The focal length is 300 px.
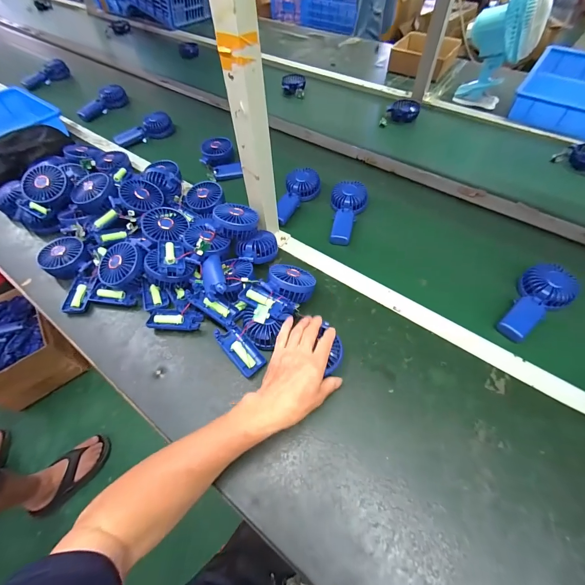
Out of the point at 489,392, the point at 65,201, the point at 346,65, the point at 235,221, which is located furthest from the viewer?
the point at 346,65

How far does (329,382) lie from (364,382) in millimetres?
67

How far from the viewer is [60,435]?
3.655ft

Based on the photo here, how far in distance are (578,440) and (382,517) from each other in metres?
0.30

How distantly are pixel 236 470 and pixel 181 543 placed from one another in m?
0.62

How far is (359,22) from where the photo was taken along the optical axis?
6.837 feet

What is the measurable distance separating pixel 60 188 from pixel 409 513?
85.3 centimetres

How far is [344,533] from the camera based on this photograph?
0.37 m

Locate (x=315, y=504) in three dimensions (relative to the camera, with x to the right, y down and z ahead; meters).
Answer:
(0.030, 0.278, 0.390)

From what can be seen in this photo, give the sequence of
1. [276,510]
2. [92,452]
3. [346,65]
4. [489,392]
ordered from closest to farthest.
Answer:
[276,510], [489,392], [92,452], [346,65]

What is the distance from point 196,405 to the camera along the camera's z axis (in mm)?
460

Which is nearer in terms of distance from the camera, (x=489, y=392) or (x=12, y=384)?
(x=489, y=392)

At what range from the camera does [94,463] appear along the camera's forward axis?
1032 millimetres

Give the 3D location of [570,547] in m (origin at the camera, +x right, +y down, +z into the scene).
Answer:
(0.338, 0.309, 0.361)

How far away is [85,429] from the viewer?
1146mm

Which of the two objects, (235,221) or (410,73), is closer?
(235,221)

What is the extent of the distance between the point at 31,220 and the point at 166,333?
1.491ft

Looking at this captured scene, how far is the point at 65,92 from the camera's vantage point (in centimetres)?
121.7

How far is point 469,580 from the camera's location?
345mm

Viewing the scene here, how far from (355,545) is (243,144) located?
0.60 m

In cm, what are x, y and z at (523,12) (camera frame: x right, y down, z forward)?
(60.4, -73.5, 77.9)

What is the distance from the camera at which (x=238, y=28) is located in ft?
1.19

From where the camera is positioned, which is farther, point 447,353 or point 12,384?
point 12,384
